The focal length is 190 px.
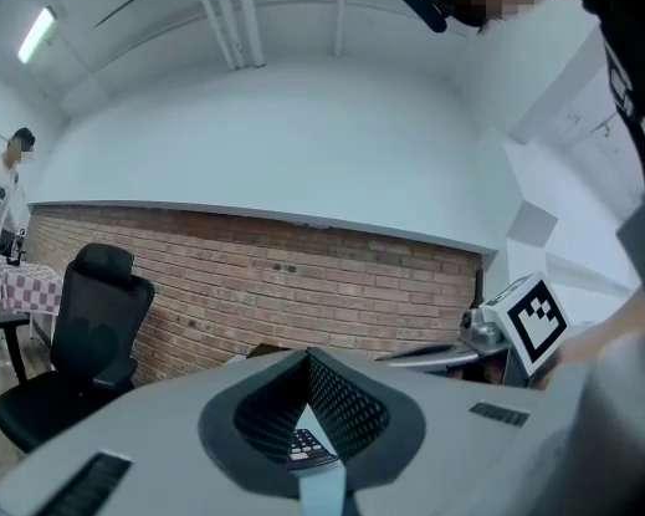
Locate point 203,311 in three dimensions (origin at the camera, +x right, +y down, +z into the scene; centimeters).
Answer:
(-57.9, 26.4, 79.4)

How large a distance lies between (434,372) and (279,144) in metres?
1.045

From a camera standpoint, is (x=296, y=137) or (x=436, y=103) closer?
(x=296, y=137)

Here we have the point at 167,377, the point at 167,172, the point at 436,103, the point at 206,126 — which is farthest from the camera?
the point at 436,103

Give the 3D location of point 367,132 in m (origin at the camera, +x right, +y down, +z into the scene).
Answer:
(0.255, -0.691, 0.912)

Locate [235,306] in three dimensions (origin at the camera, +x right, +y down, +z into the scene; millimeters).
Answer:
(-406, 230, 810)

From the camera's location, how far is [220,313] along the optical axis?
797 mm

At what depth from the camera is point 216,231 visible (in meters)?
0.885

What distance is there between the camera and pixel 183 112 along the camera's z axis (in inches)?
36.15

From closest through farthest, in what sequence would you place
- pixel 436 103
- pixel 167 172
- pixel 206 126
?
pixel 167 172 < pixel 206 126 < pixel 436 103

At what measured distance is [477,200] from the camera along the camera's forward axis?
86.5 cm

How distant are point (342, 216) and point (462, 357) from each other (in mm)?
709

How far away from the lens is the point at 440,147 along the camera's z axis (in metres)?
0.930

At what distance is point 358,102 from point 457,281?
47.47 inches

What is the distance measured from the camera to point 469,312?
0.174m

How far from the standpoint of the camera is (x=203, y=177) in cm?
80.2

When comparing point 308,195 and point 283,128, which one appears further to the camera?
point 283,128

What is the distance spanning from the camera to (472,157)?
940 mm

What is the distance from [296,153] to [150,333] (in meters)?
1.235

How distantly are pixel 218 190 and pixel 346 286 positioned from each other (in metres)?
0.760

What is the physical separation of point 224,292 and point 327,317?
1.651 ft

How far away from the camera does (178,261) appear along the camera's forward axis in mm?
839

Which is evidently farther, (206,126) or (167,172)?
(206,126)
